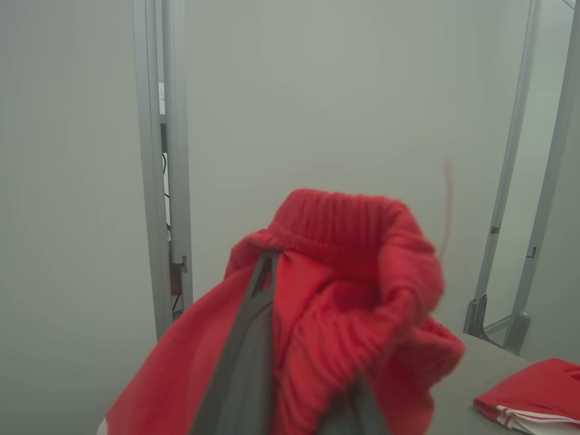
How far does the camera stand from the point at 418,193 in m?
0.822

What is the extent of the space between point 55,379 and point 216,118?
51.3cm

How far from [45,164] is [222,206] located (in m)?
0.271

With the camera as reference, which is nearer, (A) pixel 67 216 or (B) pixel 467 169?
(A) pixel 67 216

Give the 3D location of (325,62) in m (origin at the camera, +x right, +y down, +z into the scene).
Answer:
(0.073, -0.315, 0.614)

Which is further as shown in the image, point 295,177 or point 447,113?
point 447,113

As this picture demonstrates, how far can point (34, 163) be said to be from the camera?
407mm

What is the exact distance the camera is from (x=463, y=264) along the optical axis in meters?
0.997

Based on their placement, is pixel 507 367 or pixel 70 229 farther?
pixel 507 367

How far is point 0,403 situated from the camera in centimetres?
42.3

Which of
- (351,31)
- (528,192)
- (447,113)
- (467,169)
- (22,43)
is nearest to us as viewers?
(22,43)

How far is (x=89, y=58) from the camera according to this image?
0.420m

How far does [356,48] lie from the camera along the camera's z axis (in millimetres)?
644

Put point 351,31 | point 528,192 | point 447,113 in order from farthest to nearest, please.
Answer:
point 528,192
point 447,113
point 351,31

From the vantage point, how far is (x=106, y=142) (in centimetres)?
44.8

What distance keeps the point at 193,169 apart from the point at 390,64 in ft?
1.683

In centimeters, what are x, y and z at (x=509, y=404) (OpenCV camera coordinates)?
(28.8, 24.6, 36.7)

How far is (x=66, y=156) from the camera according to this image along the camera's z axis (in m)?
0.425

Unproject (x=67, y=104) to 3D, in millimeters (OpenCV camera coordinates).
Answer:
(-313, -160, 415)

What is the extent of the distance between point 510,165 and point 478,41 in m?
0.398

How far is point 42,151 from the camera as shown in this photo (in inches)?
16.13

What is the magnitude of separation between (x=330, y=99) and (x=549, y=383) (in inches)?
24.05

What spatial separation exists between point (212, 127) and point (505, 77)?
0.948 metres
